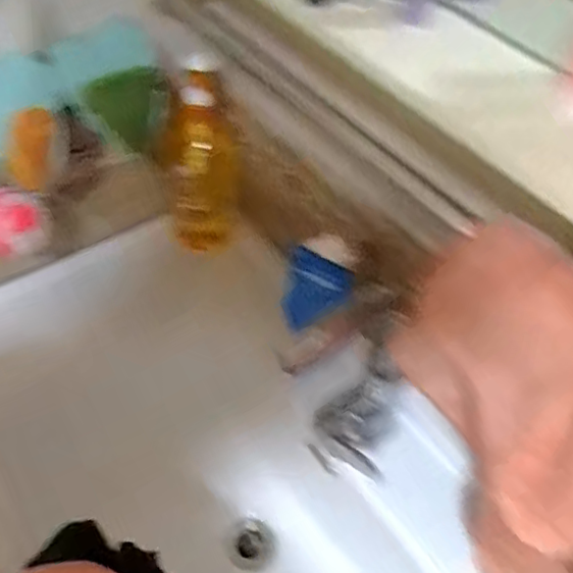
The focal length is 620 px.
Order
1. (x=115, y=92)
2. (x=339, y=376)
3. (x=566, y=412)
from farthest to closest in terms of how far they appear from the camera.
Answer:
1. (x=339, y=376)
2. (x=115, y=92)
3. (x=566, y=412)

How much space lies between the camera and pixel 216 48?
0.70 meters

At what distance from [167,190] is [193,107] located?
0.437 ft

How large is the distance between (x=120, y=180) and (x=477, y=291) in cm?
50.1

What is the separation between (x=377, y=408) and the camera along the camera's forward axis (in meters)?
0.61

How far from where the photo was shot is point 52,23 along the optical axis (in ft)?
2.41

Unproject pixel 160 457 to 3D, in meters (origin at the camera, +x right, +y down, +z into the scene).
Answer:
(-0.147, 0.199, 0.711)

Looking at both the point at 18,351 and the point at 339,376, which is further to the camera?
the point at 18,351

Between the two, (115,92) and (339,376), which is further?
(339,376)

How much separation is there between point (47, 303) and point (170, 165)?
241mm

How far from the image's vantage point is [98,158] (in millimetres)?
724

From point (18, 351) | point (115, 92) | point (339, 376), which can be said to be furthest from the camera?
point (18, 351)

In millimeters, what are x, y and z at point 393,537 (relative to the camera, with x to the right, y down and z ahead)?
(128, 302, 748)

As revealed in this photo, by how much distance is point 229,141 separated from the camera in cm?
75.1

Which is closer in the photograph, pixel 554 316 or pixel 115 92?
pixel 554 316

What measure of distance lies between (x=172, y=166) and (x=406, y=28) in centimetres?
40.9

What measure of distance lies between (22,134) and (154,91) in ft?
0.47

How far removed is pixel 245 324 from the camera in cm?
78.7

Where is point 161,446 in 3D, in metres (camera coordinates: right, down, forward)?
(-0.145, 0.185, 0.709)

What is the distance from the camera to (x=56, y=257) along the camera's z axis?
0.80 meters

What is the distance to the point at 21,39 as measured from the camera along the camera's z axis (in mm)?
732

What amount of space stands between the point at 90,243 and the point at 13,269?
0.10m

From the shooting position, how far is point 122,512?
2.300 feet
